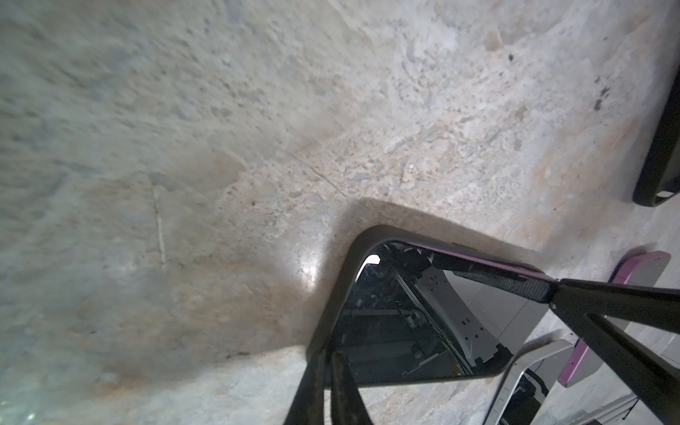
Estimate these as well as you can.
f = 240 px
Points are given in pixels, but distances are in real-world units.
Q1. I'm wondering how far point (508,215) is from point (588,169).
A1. It's about 66mm.

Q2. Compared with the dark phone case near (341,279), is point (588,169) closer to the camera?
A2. no

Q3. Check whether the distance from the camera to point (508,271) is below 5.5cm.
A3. no

